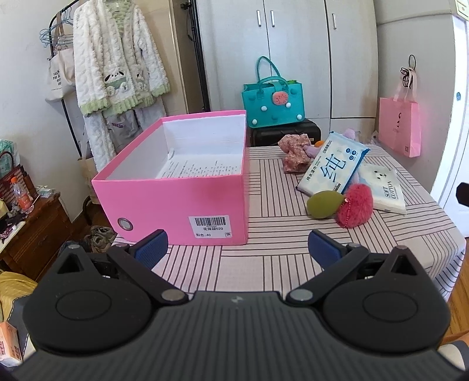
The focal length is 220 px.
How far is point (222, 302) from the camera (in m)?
0.05
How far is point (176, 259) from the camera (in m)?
0.27
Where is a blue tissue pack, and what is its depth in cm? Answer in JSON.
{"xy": [333, 168], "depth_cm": 34.0}
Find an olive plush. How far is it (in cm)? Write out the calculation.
Position in the image: (324, 204)
Edges: (311, 216), (336, 191)
Size in pixels = sqrt((336 - 311)**2 + (216 - 191)**2) = 35 px
Real size ~ 5.1 cm
Distance from the camera = focal length * real size / size in pixels = 220 * 5.1 / 35 = 32.1 cm
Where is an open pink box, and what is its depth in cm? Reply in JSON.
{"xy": [176, 202], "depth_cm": 24.7}
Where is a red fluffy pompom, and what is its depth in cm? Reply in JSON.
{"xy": [355, 209], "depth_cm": 27.1}
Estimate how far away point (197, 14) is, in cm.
90.2
